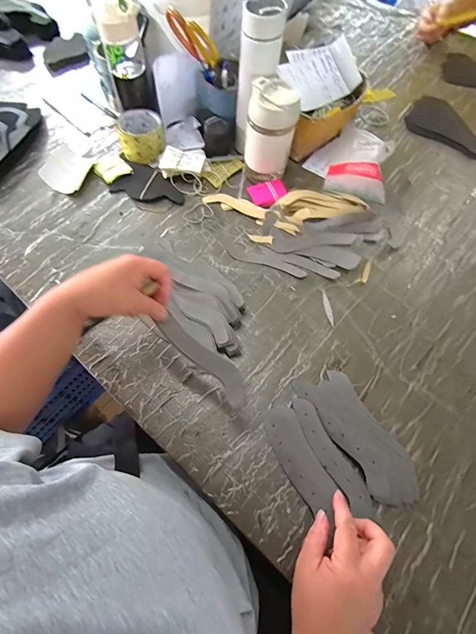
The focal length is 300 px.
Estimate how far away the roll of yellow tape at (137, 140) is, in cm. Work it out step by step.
Edge pixels: (140, 108), (140, 164)
Physical size ≈ 11.4 cm
Size in pixels = 164 − 108 = 56 px
Depth = focal length × physical size / size in pixels = 300 × 11.4 / 56 = 61.1 cm
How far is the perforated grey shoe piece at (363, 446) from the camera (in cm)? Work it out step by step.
Edge pixels: (321, 380), (412, 503)
Physical size ≈ 20.5 cm
Size in pixels = √((412 − 321)² + (503 − 380)²) = 153 px
Depth = focal length × physical size / size in pixels = 300 × 20.5 / 153 = 40.2 cm
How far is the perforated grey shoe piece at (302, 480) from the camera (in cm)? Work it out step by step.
Edge pixels: (267, 412), (333, 529)
Physical size ≈ 17.5 cm
Size in pixels = √((333 − 267)² + (529 − 412)²) = 134 px
Depth = focal length × physical size / size in pixels = 300 × 17.5 / 134 = 39.2 cm
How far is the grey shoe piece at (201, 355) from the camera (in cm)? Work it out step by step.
Edge pixels: (166, 320), (246, 400)
Physical size ≈ 14.3 cm
Size in pixels = √((246 − 166)² + (400 − 320)²) = 113 px
Depth = focal length × physical size / size in pixels = 300 × 14.3 / 113 = 38.0 cm
